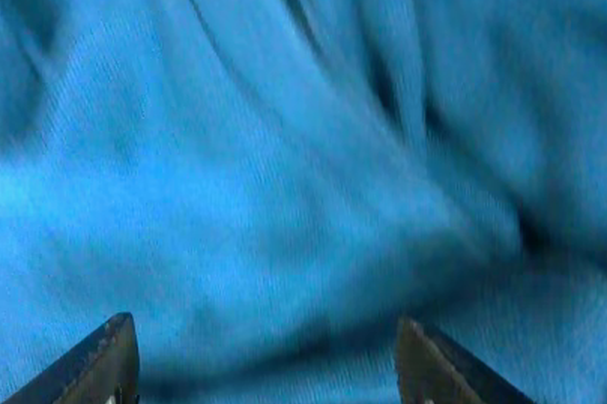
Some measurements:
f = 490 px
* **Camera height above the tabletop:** 0.144 meters
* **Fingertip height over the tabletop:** 0.052 meters
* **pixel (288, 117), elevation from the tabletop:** 0.000 meters
